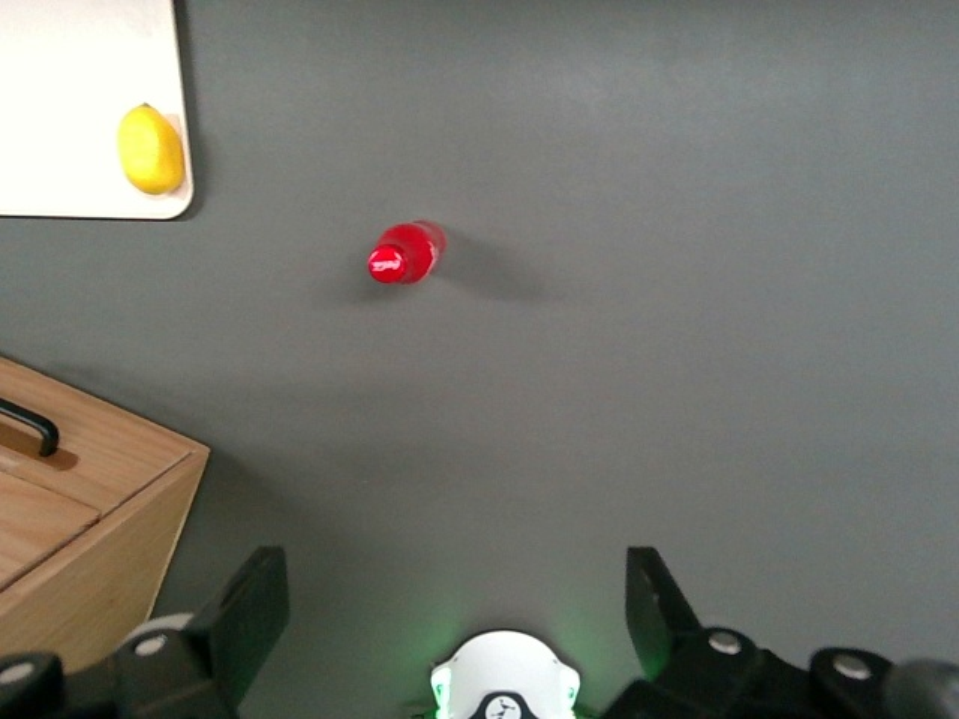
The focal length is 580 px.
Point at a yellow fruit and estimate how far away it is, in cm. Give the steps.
Location: (147, 141)
Edge pixels: (120, 157), (179, 142)
Apparent span = √((179 - 120)² + (157 - 142)²) = 61 px
Actual span ≈ 5.5 cm
Depth = focal length × actual span / apparent span = 580 × 5.5 / 61 = 52.3 cm
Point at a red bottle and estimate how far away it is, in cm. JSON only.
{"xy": [408, 250], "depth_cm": 45.1}
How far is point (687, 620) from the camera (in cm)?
10.6
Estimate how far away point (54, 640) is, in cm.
48.5
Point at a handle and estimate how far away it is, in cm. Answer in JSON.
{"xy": [11, 411], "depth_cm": 53.2}
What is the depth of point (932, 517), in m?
0.686
